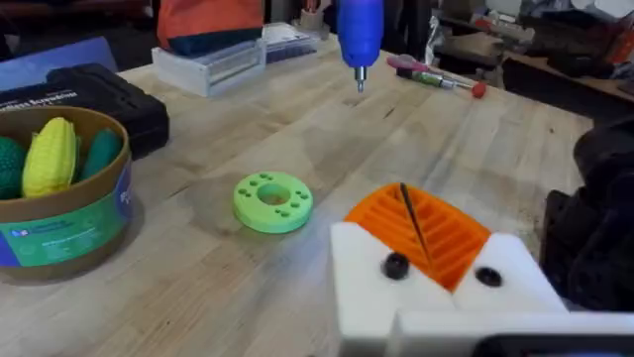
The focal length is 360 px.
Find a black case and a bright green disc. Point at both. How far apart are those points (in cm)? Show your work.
Black case: pixel (82, 85), depth ~ 45.2 cm
Bright green disc: pixel (271, 194), depth ~ 42.1 cm
Difference in the image plane ~ 27.7 cm
Depth difference = 45.2 - 42.1 = 3.1 cm
Total distance = sqrt(difference in the image plane**2 + depth difference**2) = sqrt(27.7**2 + 3.1**2) = 27.9 cm
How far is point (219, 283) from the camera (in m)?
0.33
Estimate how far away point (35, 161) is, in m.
0.28
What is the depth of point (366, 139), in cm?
57.3
